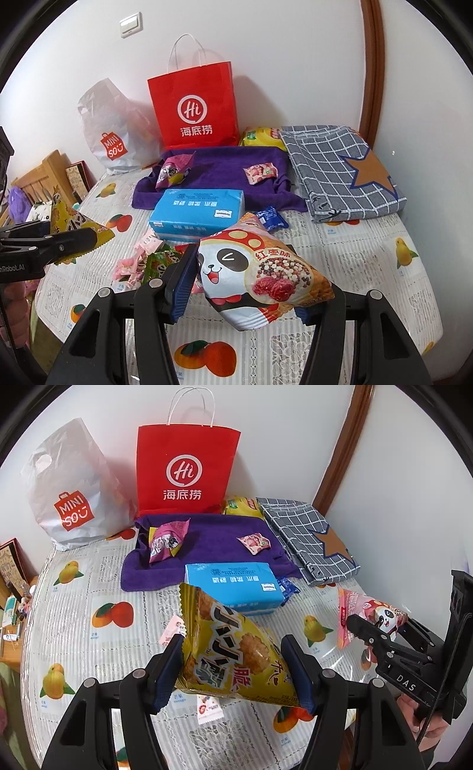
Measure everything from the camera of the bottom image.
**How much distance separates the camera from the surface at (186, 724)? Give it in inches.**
7.5 in

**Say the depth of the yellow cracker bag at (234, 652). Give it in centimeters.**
8.1 cm

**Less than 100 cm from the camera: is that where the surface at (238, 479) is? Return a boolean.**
true

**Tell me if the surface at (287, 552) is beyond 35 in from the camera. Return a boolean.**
false

